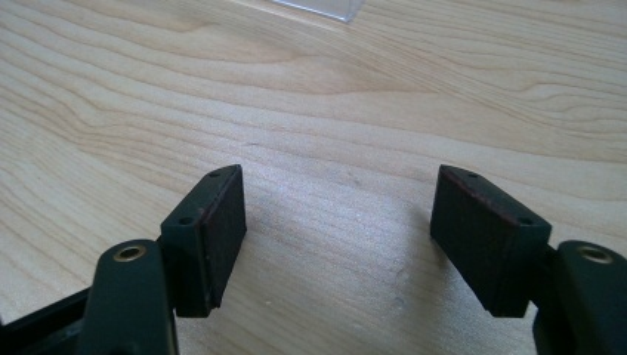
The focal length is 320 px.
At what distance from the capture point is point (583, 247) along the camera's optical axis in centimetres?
6.2

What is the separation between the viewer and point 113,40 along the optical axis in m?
0.15

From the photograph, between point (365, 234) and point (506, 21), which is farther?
point (506, 21)

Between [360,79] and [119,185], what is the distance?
0.11m

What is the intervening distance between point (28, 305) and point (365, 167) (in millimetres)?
117

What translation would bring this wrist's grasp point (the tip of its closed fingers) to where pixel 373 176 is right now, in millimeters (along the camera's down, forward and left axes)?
(-7, 6, -13)

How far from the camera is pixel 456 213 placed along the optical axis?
0.08 metres

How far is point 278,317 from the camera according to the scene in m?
0.10

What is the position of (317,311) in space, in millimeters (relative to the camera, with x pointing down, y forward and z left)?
(40, 96, -1)

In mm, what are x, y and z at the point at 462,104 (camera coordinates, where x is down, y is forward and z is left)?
(-31, 135, -63)

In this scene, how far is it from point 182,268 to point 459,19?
0.554 ft

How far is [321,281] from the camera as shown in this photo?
0.330 ft

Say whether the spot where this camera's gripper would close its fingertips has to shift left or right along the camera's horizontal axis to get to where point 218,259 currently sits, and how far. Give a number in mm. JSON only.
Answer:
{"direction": "left", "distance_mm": 30}

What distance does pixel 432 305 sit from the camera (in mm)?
97

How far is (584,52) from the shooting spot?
0.15 m

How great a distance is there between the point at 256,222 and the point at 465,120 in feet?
0.30

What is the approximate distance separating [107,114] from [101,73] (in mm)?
26

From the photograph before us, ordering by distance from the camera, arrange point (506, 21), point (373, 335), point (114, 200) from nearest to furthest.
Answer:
point (373, 335) < point (114, 200) < point (506, 21)

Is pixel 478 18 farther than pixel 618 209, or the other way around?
pixel 478 18

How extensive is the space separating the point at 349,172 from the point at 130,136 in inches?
3.44

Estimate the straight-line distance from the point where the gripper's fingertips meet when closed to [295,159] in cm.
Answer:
2.3

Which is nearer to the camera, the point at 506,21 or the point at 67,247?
the point at 67,247

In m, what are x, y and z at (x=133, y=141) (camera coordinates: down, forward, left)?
(-0.014, 0.126, 0.071)

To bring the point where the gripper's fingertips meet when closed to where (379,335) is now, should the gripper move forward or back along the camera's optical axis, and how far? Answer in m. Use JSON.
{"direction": "back", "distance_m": 0.019}

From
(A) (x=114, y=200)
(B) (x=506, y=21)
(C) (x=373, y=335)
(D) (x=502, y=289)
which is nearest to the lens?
(D) (x=502, y=289)

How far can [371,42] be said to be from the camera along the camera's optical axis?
0.15 m

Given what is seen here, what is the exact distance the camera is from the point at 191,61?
5.76 inches
